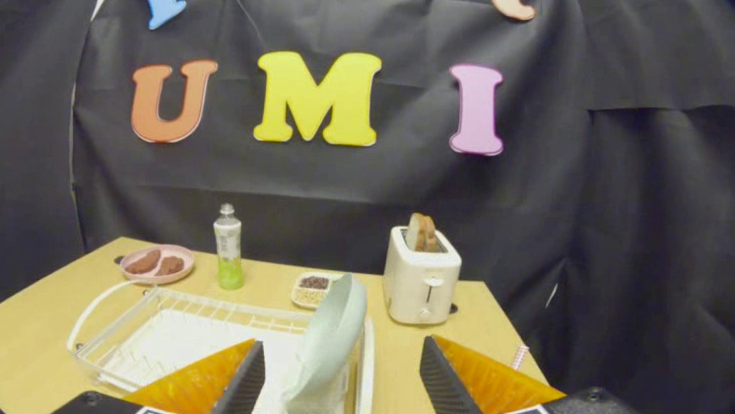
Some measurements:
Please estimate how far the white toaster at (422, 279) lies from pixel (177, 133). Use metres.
0.855
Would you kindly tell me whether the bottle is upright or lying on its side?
It is upright.
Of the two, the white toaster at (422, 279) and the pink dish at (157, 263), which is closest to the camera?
white toaster
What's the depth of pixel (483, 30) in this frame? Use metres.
0.823
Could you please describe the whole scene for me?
A light wooden table stands in front of a black cloth backdrop decorated with colourful letters. On the table are a dish rack with a pale dish in it, a toaster, a bottle, a pink plate of brown food and a small divided dish. Two orange gripper fingers reach in from the bottom of the view.
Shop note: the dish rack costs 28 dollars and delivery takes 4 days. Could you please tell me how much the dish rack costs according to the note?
According to the note, the dish rack costs 28 dollars.
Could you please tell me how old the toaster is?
I can't tell from the photo.
